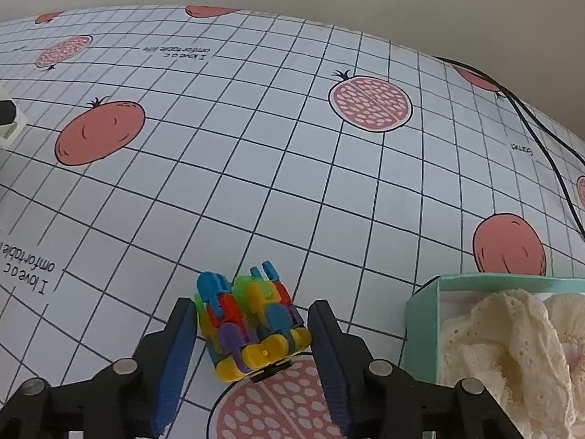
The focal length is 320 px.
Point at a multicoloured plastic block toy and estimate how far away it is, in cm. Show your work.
Pixel: (253, 328)
Edge pixels: (204, 337), (291, 302)
Apparent size = sqrt((291 - 204)^2 + (337 - 302)^2) = 94 px
Actual size ≈ 3.5 cm
Distance = focal length * actual size / apparent size = 320 * 3.5 / 94 = 11.9 cm
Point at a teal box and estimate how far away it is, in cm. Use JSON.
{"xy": [423, 310], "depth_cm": 11.9}
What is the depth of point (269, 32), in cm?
26.5
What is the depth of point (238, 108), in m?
0.210
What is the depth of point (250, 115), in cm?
20.6
